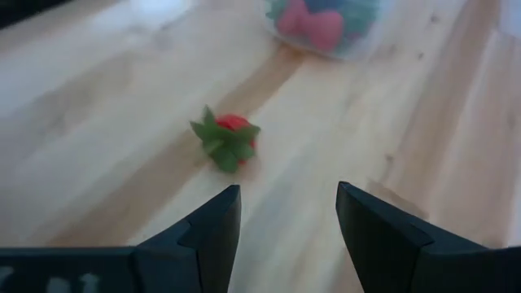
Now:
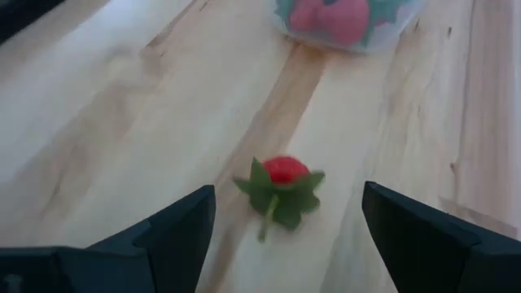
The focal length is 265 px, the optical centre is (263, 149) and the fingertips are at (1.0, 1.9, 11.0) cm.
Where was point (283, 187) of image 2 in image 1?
[225, 132]
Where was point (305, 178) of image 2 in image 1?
[244, 129]
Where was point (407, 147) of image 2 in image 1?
[353, 137]
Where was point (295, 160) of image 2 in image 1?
[242, 118]
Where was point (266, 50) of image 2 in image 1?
[255, 46]
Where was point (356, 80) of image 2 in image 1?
[325, 80]
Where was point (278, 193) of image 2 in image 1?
[222, 138]
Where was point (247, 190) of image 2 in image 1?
[200, 133]
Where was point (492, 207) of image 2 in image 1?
[414, 193]
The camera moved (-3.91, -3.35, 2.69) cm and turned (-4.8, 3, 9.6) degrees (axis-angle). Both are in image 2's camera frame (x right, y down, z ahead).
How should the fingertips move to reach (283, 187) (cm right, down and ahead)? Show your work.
In image 1: (225, 132)
Lens distortion: small
Without the rotation = (225, 132) rotated by (4.8, -3, -9.6) degrees = (206, 117)
Disparity in x = 206 − 283 = -77 px
Pixels from centre = 206 − 263 = -57 px
Depth = (focal length × move right − pixels from centre × move ahead) / disparity = (265 × (-3.91) − (-57) × 2.69) / (-77) = (-1036.15 − (-153.33)) / (-77) = -882.82 / (-77) = 11.5 cm
Right of the camera = (x − centre x) × depth / focal length = (283 − 263) × 11.5 / 265 = 0.9 cm
Down from the camera = (y − centre y) × depth / focal length = (187 − 149) × 11.5 / 265 = 1.6 cm
Offset = (right, down, depth) − fingertips = (0.9, 1.6, 11.5) − (1.0, 1.9, 11.0) = (-0.1, -0.3, 0.5) cm
Would the fingertips close on that exact spot? maybe
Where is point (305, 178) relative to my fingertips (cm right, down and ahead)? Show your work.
In image 1: (244, 129)
Lens distortion: small
Without the rotation = (244, 129) rotated by (4.8, -3, -9.6) degrees = (225, 111)
Disparity in x = 225 − 305 = -80 px
Pixels from centre = 225 − 263 = -38 px
Depth = (focal length × move right − pixels from centre × move ahead) / disparity = (265 × (-3.91) − (-38) × 2.69) / (-80) = (-1036.15 − (-102.22)) / (-80) = -933.93 / (-80) = 11.7 cm
Right of the camera = (x − centre x) × depth / focal length = (305 − 263) × 11.7 / 265 = 1.9 cm
Down from the camera = (y − centre y) × depth / focal length = (178 − 149) × 11.7 / 265 = 1.3 cm
Offset = (right, down, depth) − fingertips = (1.9, 1.3, 11.7) − (1.0, 1.9, 11.0) = (0.9, -0.6, 0.7) cm
Would the fingertips close on that exact spot? maybe
